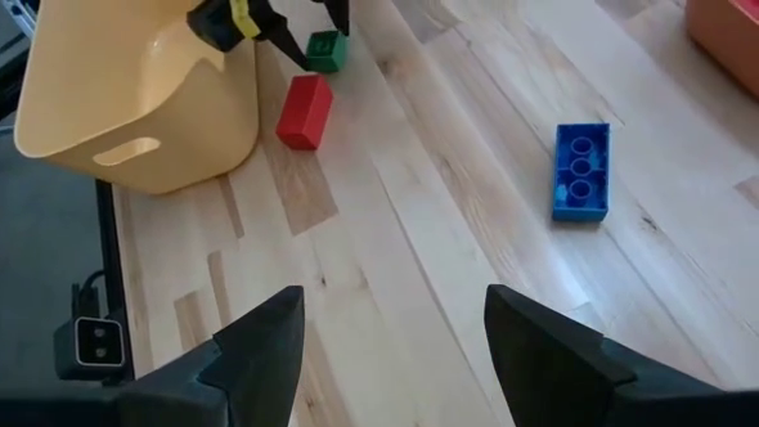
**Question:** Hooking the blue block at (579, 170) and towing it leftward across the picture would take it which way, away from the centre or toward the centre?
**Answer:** toward the centre

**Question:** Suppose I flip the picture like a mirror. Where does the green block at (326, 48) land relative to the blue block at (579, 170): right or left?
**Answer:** right

